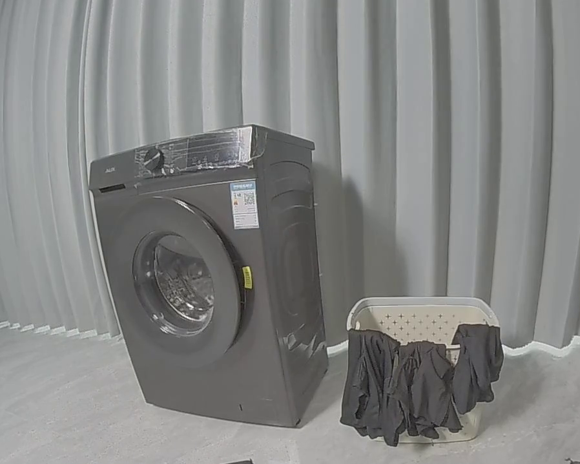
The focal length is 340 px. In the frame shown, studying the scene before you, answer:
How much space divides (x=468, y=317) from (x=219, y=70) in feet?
4.352

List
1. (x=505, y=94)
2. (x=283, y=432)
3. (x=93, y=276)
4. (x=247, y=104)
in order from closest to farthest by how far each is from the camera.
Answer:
(x=283, y=432) → (x=505, y=94) → (x=247, y=104) → (x=93, y=276)

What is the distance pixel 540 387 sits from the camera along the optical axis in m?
0.832

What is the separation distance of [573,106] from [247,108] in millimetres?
1261

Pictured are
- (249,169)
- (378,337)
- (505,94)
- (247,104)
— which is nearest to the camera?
(378,337)

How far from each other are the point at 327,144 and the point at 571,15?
3.525ft

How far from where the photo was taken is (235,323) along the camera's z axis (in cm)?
83.9

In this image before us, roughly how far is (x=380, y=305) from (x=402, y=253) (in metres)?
0.389

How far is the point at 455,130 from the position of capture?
113.9 centimetres

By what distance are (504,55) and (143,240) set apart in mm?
1360

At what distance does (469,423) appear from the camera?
0.685 m

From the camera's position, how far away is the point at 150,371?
1079 mm

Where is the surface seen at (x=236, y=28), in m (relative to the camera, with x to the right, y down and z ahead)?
(-0.266, -0.857, 1.397)

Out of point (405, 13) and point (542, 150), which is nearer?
point (542, 150)

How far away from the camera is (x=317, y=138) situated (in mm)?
1277

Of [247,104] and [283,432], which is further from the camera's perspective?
[247,104]

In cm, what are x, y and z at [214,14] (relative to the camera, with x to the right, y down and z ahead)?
(-36.2, -90.4, 136.5)

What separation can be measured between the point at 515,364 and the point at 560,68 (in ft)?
3.859

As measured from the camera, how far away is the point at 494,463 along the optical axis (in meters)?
0.597

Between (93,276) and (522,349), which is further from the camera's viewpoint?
(93,276)

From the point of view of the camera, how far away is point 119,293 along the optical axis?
3.331 ft

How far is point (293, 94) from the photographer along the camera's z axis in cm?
132.6

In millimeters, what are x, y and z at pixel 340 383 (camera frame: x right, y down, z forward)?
(159, 539, 1124)
